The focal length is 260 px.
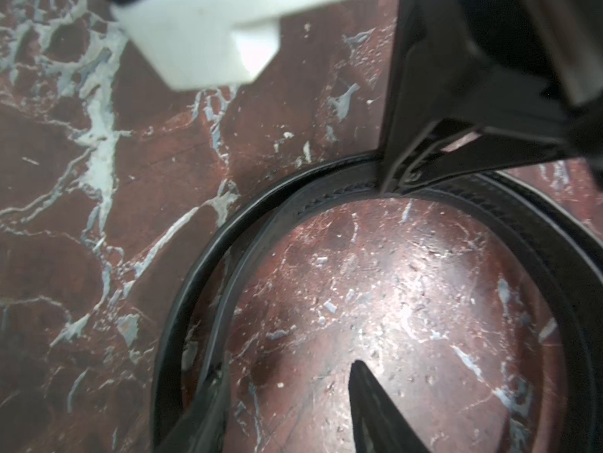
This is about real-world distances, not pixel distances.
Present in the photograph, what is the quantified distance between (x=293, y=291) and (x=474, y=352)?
0.108 meters

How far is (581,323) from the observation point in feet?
0.486

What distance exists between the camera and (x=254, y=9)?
4.8 centimetres

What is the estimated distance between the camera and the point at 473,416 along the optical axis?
145mm

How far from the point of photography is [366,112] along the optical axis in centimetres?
16.2

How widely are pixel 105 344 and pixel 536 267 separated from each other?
0.232 metres

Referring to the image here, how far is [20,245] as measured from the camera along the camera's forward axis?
0.121 meters

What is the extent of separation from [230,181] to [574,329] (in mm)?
205

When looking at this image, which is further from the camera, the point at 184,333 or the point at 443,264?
the point at 443,264

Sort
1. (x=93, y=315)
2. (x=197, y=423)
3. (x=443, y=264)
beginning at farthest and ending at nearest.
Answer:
(x=443, y=264) > (x=93, y=315) > (x=197, y=423)

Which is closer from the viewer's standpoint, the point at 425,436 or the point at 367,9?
the point at 425,436

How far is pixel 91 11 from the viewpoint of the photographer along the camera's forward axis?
0.470 feet

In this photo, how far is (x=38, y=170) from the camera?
0.127 m

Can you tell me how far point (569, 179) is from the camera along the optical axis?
0.587 feet

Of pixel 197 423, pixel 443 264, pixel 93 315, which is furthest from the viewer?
pixel 443 264

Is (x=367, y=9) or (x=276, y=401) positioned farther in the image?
(x=367, y=9)

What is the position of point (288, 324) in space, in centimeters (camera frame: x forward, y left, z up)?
(13.6, 0.7, -4.8)

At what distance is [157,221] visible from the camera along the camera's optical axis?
0.133 metres

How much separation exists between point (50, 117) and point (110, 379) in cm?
12.9

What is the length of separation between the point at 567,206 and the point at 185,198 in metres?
0.238

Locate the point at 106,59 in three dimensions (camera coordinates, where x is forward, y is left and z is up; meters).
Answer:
(0.141, 0.110, 0.088)

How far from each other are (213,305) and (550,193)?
21.8 centimetres

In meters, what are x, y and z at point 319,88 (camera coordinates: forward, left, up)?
(0.159, -0.011, 0.079)
